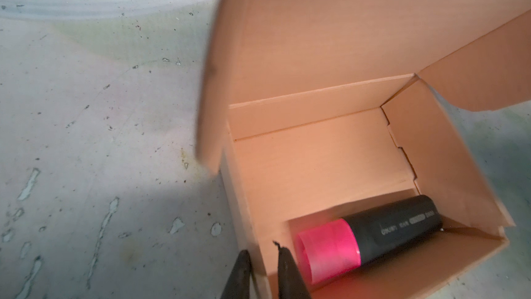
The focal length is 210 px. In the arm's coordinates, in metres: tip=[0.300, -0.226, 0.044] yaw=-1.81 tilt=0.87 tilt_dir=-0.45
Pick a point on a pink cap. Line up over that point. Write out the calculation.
Pink cap: at (330, 251)
Where the gripper would land: (264, 251)
Error right in the picture ≈ 0.043 m
Error up in the picture ≈ -0.003 m
Picture right, in the arm's axes = (cos(yaw), sin(yaw)) = (cos(-1.81), sin(-1.81)) = (-0.237, -0.972)
Picture up, in the arm's axes = (-sin(yaw), cos(yaw)) = (0.972, -0.237)
Move = error right × picture right + error up × picture up = 0.043 × (-0.237, -0.972) + (-0.003) × (0.972, -0.237) = (-0.013, -0.041) m
Target = tip + move = (0.300, -0.226) + (-0.013, -0.041) = (0.287, -0.267) m
Length of the move = √((-0.013)² + (-0.041)²) = 0.043 m
Lined up before the move (within 0.02 m)? 0.043 ≥ 0.02, so no
